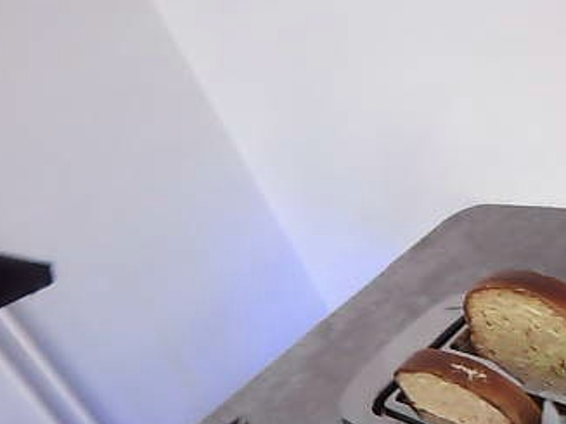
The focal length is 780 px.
[request] Can you see whether the spot at (154, 391) or the spot at (487, 160) is farther from the camera? Reply in plain English.
[reply] For the spot at (154, 391) versus the spot at (487, 160), the deeper object is the spot at (154, 391).
[request] Camera-to-spot at (7, 379) range in centimetres? Reply in plain English.
[reply] The z-distance from the camera to the spot at (7, 379) is 147 cm.
[request] From the viewpoint of this shot, is the spot at (78, 398) under 100 cm away?
[reply] No
[request] How far apart, point to point, are the spot at (487, 160) and the spot at (38, 156) in centimetres? Reply in plain English.
[reply] Straight-line distance, the spot at (487, 160) to the spot at (38, 156): 81 cm.
[request] Give me the range from the camera to the spot at (92, 212). (Unit: centimetres) Reply in plain English.
[reply] The spot at (92, 212) appears at a camera distance of 152 cm.
